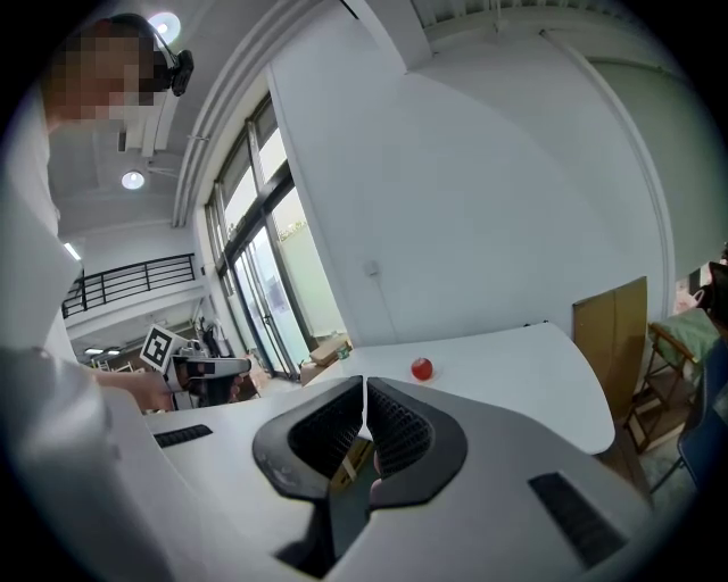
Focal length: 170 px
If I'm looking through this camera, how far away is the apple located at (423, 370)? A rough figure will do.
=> ~0.6 m.
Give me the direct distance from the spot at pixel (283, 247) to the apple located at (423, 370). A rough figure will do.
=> ~1.9 m.
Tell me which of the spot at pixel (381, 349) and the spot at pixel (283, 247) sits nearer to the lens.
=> The spot at pixel (381, 349).
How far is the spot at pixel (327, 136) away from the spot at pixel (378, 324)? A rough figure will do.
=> ~1.4 m.
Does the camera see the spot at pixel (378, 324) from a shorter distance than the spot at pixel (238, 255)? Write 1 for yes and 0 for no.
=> 1
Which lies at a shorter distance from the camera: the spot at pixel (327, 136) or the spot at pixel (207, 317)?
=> The spot at pixel (327, 136).
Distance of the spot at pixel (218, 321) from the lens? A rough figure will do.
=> ~2.7 m.
